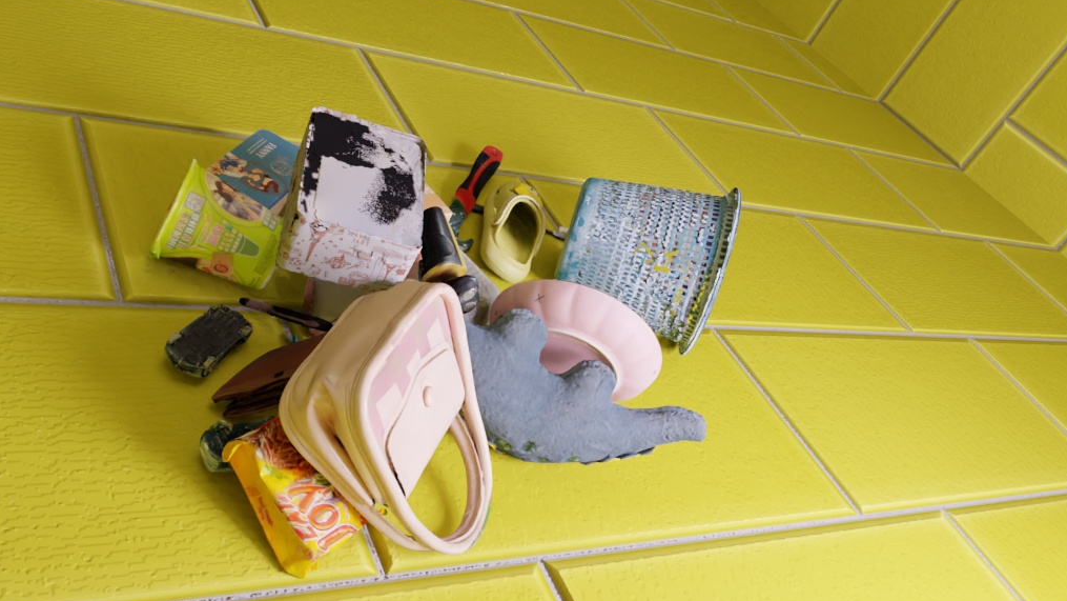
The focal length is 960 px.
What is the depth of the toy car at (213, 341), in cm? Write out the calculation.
Opposite edges: (176, 368), (239, 311)
Physical size ≈ 8.2 cm
Size in the image = √((239 - 176)² + (368 - 311)²) = 85 px
Distance = focal length × physical size / size in the image = 960 × 8.2 / 85 = 92.6 cm
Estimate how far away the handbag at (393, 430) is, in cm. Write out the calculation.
Opposite edges: (412, 279), (412, 550)
Physical size ≈ 23.8 cm
Size in the image = 550 - 279 = 271 px
Distance = focal length × physical size / size in the image = 960 × 23.8 / 271 = 84.3 cm
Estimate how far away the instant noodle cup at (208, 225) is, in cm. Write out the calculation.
Opposite edges: (168, 209), (276, 263)
Physical size ≈ 12.7 cm
Size in the image = √((276 - 168)² + (263 - 209)²) = 121 px
Distance = focal length × physical size / size in the image = 960 × 12.7 / 121 = 100.8 cm
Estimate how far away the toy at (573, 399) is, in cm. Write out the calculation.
Opposite edges: (450, 283), (705, 437)
Physical size ≈ 30.1 cm
Size in the image = √((705 - 450)² + (437 - 283)²) = 298 px
Distance = focal length × physical size / size in the image = 960 × 30.1 / 298 = 97.0 cm
